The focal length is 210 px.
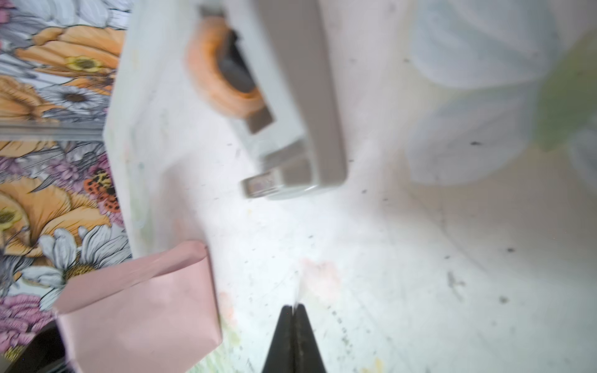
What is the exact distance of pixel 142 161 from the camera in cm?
42.0

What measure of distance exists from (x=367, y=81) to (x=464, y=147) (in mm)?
52

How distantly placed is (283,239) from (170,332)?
192 millimetres

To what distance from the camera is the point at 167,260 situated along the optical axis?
0.255 m

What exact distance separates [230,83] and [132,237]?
0.737 meters

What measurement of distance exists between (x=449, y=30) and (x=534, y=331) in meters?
0.115

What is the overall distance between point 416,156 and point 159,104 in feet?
1.118

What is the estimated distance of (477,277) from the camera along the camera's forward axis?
0.297 ft

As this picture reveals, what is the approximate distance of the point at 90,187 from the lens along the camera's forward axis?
71.0cm

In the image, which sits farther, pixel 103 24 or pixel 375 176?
pixel 103 24

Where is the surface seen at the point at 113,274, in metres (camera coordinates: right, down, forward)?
(-0.202, 0.080, 0.234)

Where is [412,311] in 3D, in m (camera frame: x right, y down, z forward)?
(0.064, 0.057, 0.112)

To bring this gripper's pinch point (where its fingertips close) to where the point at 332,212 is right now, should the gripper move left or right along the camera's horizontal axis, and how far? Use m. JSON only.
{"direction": "right", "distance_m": 0.027}

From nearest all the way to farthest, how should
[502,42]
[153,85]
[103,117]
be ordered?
[502,42], [153,85], [103,117]

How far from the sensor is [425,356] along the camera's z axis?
0.111 meters

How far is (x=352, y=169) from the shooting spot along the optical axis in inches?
4.72

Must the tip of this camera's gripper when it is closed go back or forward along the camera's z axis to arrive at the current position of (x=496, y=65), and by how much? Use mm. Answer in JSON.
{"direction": "back", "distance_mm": 18}

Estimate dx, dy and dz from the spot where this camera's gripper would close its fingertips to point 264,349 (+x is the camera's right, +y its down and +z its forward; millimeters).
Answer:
(-29, 101, 128)

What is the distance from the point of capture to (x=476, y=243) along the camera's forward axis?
0.089 metres

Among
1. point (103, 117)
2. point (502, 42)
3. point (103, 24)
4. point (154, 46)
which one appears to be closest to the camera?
point (502, 42)

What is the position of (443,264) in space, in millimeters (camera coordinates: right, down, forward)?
(71, 29, 98)

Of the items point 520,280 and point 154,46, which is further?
point 154,46

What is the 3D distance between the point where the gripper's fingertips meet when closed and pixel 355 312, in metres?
0.062

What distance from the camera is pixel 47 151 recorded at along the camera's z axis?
2.141 ft

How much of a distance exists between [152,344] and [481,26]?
1.138ft

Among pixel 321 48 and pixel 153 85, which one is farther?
pixel 153 85

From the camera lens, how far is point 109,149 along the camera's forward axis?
0.649 m
